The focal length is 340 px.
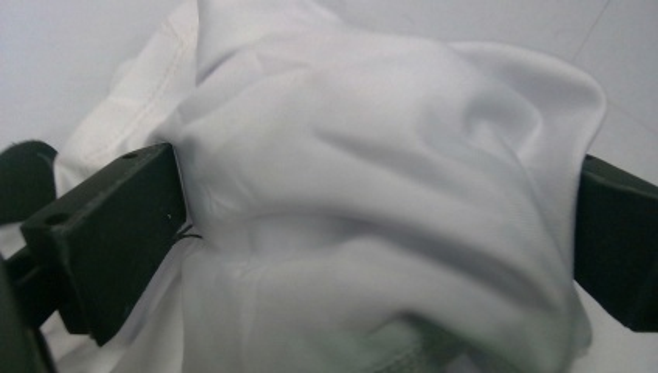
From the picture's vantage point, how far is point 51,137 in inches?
5.32

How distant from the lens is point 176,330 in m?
0.10

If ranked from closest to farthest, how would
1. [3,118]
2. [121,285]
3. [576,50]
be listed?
[121,285] → [3,118] → [576,50]

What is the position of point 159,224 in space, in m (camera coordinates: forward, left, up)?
(0.080, 0.040, -0.009)

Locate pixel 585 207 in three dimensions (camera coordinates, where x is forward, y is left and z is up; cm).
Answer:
(7.2, -5.5, -0.4)

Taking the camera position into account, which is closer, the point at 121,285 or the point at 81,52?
the point at 121,285

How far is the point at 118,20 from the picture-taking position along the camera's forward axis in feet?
0.50

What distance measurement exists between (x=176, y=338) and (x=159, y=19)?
13.9cm

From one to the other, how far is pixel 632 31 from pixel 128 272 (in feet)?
0.80

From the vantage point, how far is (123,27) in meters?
0.15

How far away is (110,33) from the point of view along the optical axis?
5.94 inches

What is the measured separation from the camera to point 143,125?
9.2 cm

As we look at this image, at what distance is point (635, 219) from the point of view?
0.06m

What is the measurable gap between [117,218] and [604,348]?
149 millimetres

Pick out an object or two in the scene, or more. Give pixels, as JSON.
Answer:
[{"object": "cloth", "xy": [373, 193]}]

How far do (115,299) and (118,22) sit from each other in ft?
0.47

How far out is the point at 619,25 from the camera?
17.3 cm

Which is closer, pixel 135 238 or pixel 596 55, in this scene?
pixel 135 238
